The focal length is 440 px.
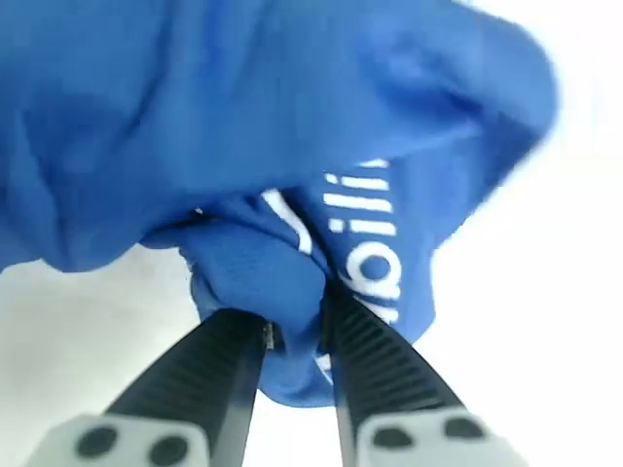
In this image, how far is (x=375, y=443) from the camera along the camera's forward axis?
7.2 cm

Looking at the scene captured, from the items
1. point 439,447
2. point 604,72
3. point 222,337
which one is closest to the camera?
point 439,447

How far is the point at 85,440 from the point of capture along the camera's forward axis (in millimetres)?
72

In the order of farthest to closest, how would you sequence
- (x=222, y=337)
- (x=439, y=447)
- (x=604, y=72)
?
(x=604, y=72), (x=222, y=337), (x=439, y=447)

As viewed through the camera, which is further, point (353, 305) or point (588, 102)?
point (588, 102)

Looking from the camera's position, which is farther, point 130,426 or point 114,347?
point 114,347

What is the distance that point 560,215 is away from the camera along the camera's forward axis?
0.173m

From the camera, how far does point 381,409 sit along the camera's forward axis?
3.34 inches

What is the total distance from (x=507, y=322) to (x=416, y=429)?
0.123 metres

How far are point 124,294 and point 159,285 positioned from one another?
0.014m

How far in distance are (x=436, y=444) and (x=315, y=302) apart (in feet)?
0.194

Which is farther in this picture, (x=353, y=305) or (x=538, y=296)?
(x=538, y=296)

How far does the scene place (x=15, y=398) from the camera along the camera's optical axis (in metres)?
0.177

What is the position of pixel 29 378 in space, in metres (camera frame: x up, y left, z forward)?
(-0.058, 0.116, 0.176)

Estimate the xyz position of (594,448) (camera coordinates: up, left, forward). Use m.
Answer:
(-0.097, -0.124, 0.198)

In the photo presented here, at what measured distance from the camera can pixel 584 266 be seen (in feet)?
0.584

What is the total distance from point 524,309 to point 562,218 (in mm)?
40

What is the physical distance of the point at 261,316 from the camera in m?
0.122

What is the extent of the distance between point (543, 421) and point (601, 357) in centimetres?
3.7

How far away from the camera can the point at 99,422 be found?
0.246 feet

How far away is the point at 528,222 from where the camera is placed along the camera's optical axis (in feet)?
0.567

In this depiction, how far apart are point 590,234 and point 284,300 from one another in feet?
0.427

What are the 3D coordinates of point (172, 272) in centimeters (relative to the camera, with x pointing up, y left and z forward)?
(-1.5, 5.7, 16.9)
